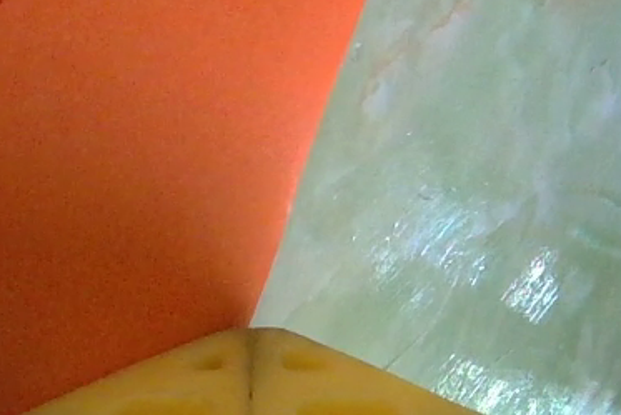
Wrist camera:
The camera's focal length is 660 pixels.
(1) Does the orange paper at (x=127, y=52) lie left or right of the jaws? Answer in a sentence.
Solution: To reach the orange paper at (x=127, y=52), the hand has to go left.
